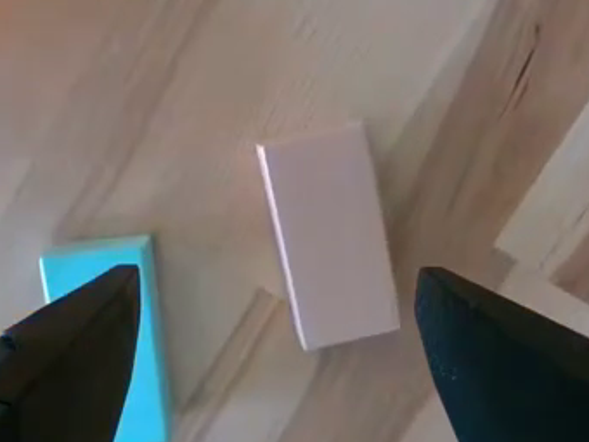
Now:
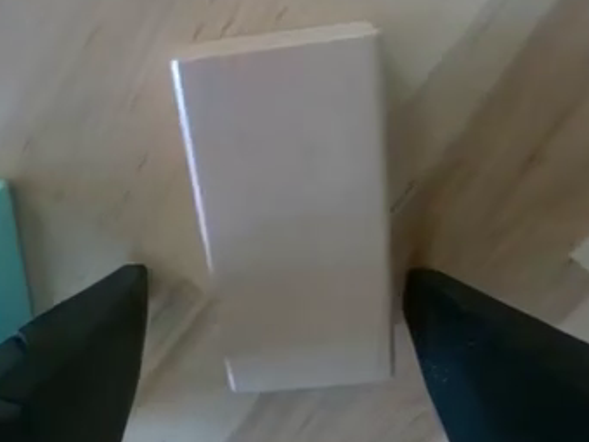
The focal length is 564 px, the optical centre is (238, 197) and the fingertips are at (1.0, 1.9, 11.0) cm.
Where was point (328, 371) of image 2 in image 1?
[364, 325]
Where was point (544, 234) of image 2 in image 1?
[476, 233]
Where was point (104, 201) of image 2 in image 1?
[210, 242]
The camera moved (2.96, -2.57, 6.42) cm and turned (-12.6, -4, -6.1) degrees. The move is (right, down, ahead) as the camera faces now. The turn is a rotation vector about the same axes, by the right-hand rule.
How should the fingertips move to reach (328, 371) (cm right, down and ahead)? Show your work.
Match in image 1: (364, 325)
Lens distortion: small
With the camera's turn undone = (364, 325) rotated by (12.6, 4, 6.1) degrees = (394, 215)
Parallax in y = 215 - 371 = -156 px
Pixels from centre = 215 - 197 = 18 px
Depth = (focal length * move down - pixels from centre * move ahead) / parallax = (564 * (-2.57) - 18 * 6.42) / (-156) = (-1449.48 - 115.56) / (-156) = -1565.04 / (-156) = 10.0 cm
Right of the camera = (x - centre x) * depth / focal length = (328 - 238) * 10.0 / 564 = 1.6 cm
Down from the camera = (y - centre y) * depth / focal length = (371 - 197) * 10.0 / 564 = 3.1 cm
From the fingertips = (right, down, depth) - fingertips = (1.6, 3.1, 10.0) - (1.0, 1.9, 11.0) = (0.6, 1.2, -1.0) cm
Between the fingers? yes
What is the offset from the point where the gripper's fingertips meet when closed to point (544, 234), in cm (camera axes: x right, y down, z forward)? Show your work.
Match in image 1: (476, 233)
Lens distortion: small
With the camera's turn undone = (476, 233) rotated by (12.6, 4, 6.1) degrees = (527, 136)
Parallax in y = 136 - 234 = -98 px
Pixels from centre = 136 - 197 = -61 px
Depth = (focal length * move down - pixels from centre * move ahead) / parallax = (564 * (-2.57) - (-61) * 6.42) / (-98) = (-1449.48 - (-391.62)) / (-98) = -1057.86 / (-98) = 10.8 cm
Right of the camera = (x - centre x) * depth / focal length = (544 - 238) * 10.8 / 564 = 5.9 cm
Down from the camera = (y - centre y) * depth / focal length = (234 - 197) * 10.8 / 564 = 0.7 cm
From the fingertips = (right, down, depth) - fingertips = (5.9, 0.7, 10.8) - (1.0, 1.9, 11.0) = (4.9, -1.2, -0.2) cm
Between the fingers? maybe
